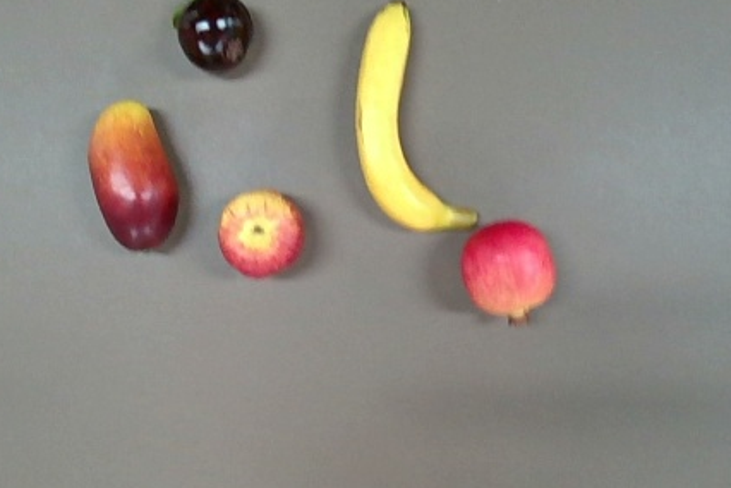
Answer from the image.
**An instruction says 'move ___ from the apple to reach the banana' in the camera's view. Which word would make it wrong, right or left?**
Left.

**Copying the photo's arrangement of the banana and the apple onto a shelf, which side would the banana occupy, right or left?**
Right.

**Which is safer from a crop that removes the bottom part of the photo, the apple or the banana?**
The banana.

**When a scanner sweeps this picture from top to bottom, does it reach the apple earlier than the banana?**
No.

